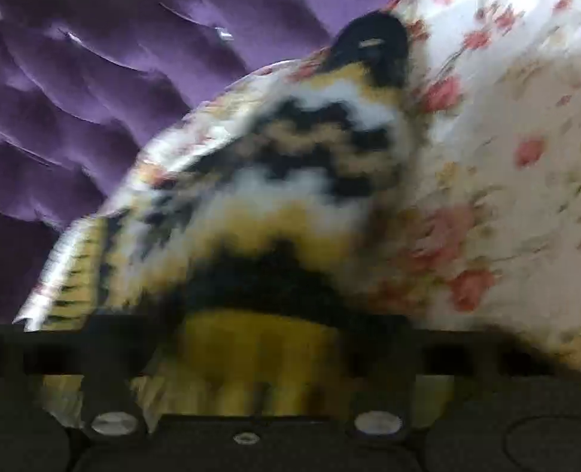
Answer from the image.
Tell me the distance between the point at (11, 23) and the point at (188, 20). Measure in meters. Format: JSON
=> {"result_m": 0.238}
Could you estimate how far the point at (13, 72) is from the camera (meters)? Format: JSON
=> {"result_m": 0.438}
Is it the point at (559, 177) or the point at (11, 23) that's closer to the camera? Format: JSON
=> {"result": "point at (559, 177)"}
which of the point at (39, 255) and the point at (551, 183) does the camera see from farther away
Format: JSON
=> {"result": "point at (39, 255)"}
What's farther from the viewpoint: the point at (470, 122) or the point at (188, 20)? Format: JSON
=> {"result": "point at (188, 20)"}
